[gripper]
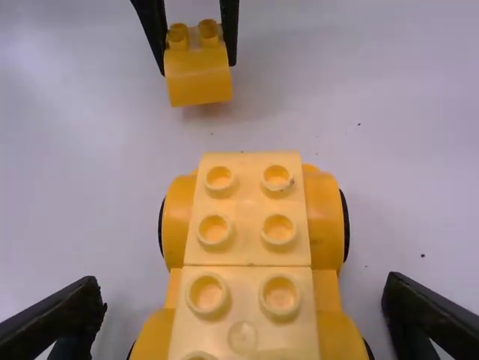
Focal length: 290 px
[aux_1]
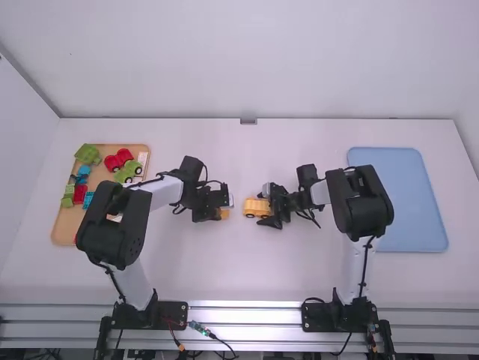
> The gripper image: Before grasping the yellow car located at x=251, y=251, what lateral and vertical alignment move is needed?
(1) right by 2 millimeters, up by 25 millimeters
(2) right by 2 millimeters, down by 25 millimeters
1
